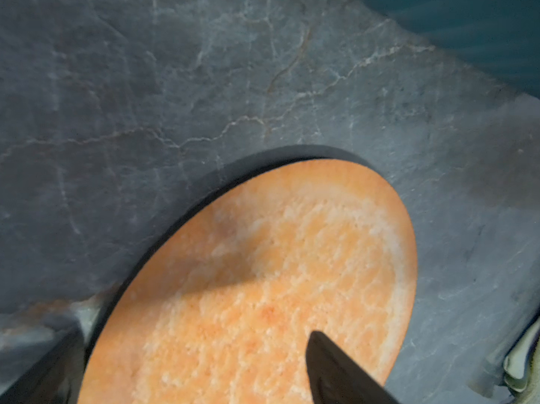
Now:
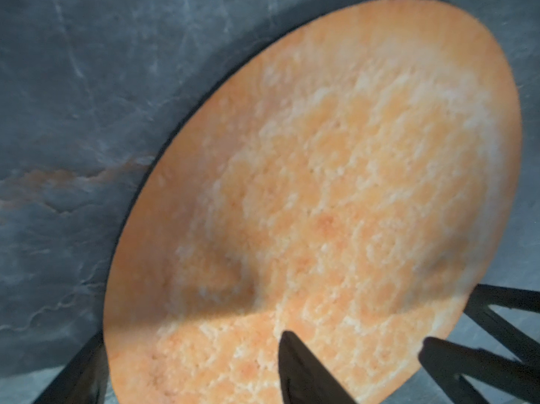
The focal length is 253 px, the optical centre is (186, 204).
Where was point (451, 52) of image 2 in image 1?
[352, 184]
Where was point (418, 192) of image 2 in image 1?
[344, 278]
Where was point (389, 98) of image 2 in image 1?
[311, 219]
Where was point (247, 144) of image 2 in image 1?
[206, 265]
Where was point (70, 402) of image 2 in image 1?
on the gripper
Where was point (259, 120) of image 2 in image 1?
[215, 247]
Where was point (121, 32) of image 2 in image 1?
[109, 200]
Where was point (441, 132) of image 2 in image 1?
[355, 235]
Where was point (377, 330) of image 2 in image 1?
hidden
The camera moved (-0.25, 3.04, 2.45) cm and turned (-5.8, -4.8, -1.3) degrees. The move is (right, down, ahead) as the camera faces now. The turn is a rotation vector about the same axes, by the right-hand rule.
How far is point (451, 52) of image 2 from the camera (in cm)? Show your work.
Match in image 1: (352, 184)
Lens distortion: small, but non-square pixels can throw off triangulation
Depth by eye ≈ 8.7 cm
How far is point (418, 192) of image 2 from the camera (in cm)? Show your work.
Match in image 1: (344, 278)
Lens distortion: small
Without the rotation = (344, 278) rotated by (5.8, 4.8, 1.3) degrees = (369, 258)
Disparity in y = 258 − 192 = 66 px
Pixels from centre = 258 − 204 = 54 px
Depth = (focal length × move down − pixels from centre × move ahead) ÷ disparity = (253 × 3.04 − 54 × 2.45) ÷ 66 = (769.12 − 132.3) ÷ 66 = 636.82 ÷ 66 = 9.6 cm
